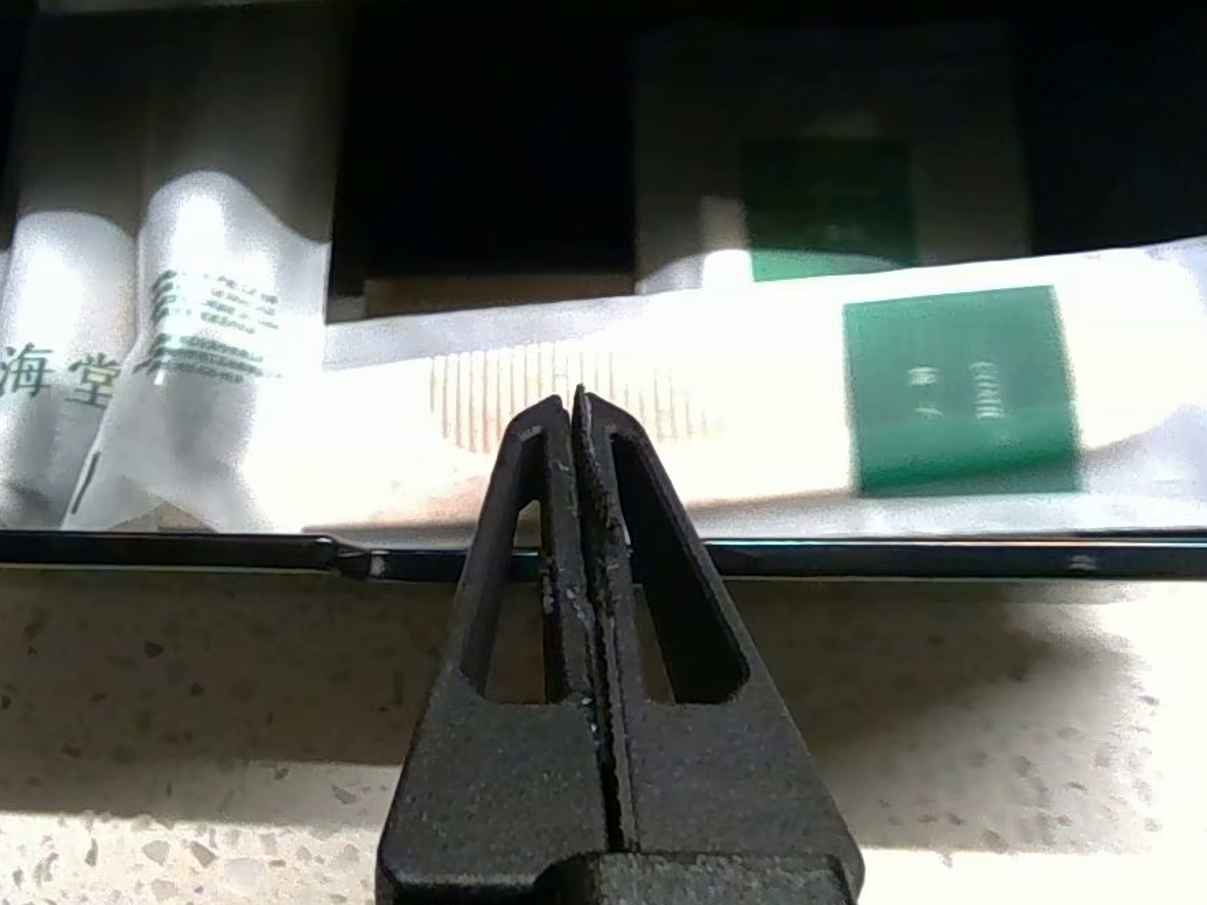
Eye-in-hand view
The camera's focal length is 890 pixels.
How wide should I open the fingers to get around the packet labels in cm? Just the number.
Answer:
3
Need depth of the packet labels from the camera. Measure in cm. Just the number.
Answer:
12
